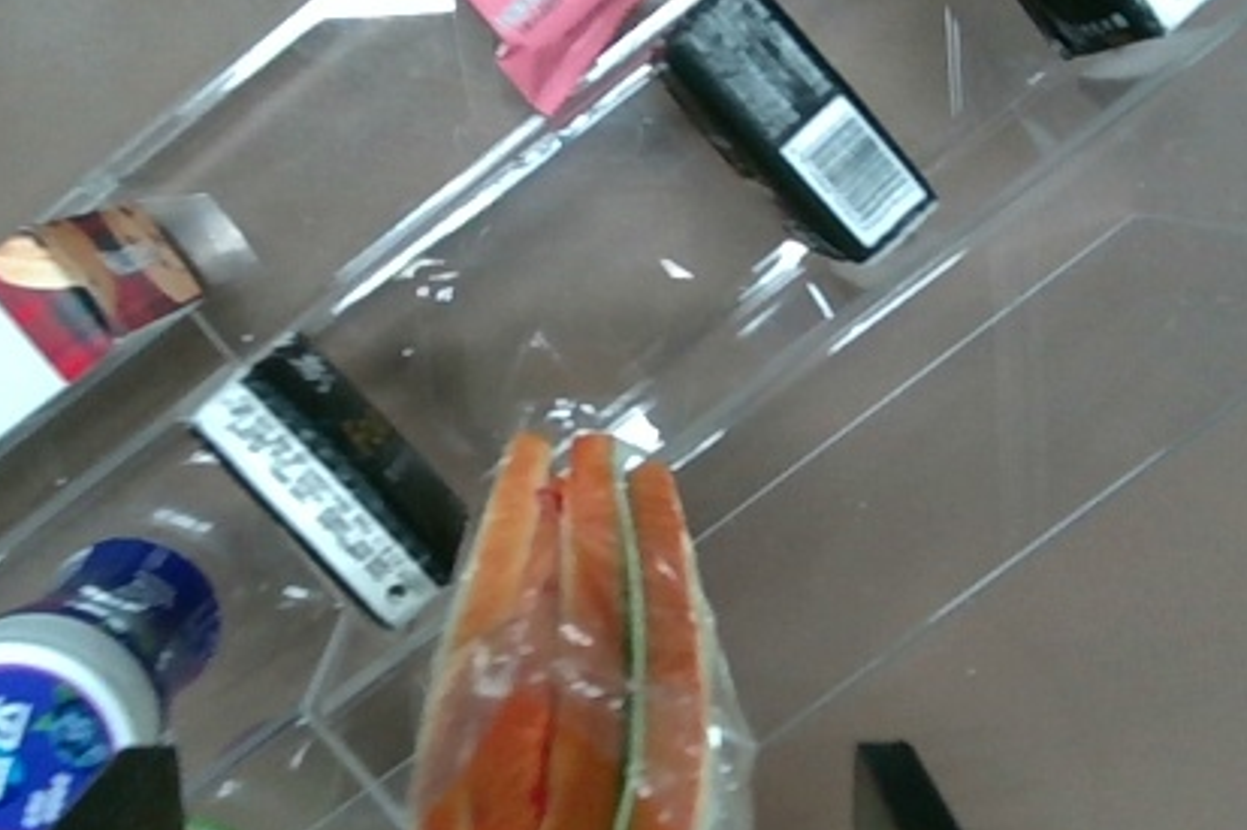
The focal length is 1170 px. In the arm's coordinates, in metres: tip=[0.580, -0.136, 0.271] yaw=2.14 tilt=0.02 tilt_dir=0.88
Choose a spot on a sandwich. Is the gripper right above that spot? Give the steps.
Sandwich: pixel (581, 762)
Where the gripper would land: (550, 576)
Error right in the picture ≈ 0.006 m
Error up in the picture ≈ -0.020 m
Picture right, in the arm's axes = (cos(yaw), sin(yaw)) = (cos(2.14), sin(2.14)) = (-0.539, 0.842)
Picture up, in the arm's axes = (-sin(yaw), cos(yaw)) = (-0.842, -0.539)
Move = error right × picture right + error up × picture up = 0.006 × (-0.539, 0.842) + (-0.020) × (-0.842, -0.539) = (0.014, 0.016) m
New position = tip + move = (0.580, -0.136) + (0.014, 0.016) = (0.594, -0.120) m
Distance to move = √(0.014² + 0.016²) = 0.021 m
Lined up (within 0.02 m)? 0.021 ≥ 0.02, so no
